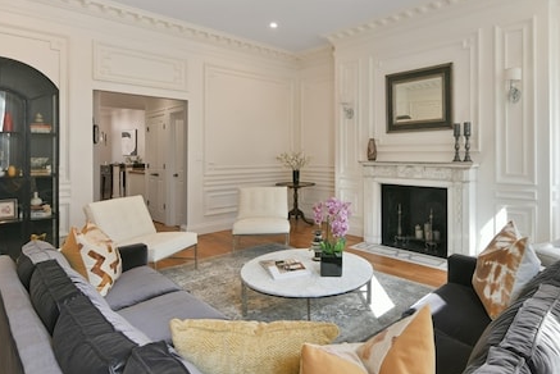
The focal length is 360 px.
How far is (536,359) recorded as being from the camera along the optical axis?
0.89 meters

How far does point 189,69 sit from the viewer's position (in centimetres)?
524

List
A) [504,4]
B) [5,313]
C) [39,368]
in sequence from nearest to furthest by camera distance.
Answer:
1. [39,368]
2. [5,313]
3. [504,4]

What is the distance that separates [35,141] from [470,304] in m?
4.27

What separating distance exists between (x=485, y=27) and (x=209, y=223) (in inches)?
178

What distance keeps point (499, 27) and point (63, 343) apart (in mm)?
4398

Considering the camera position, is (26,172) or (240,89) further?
(240,89)

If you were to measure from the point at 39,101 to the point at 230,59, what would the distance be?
2.64m

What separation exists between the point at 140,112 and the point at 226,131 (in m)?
4.12

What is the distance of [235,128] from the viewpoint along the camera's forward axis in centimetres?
587

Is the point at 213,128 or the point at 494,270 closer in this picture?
the point at 494,270

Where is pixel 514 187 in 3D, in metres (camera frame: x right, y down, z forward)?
(2.48, 0.00, 3.59)

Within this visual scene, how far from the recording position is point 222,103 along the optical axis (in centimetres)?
567

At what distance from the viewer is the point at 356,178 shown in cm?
523

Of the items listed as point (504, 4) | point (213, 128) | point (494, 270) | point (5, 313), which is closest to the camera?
point (5, 313)

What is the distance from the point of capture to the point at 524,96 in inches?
135

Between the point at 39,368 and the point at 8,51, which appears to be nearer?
the point at 39,368

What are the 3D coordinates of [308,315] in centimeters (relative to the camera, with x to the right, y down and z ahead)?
(21, 88, 256)

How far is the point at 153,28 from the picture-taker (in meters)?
4.84

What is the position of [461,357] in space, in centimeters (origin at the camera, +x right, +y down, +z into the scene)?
(75, 70, 148)

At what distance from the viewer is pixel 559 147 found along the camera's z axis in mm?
3450

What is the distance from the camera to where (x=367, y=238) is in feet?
15.9

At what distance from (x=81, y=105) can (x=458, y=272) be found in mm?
4330
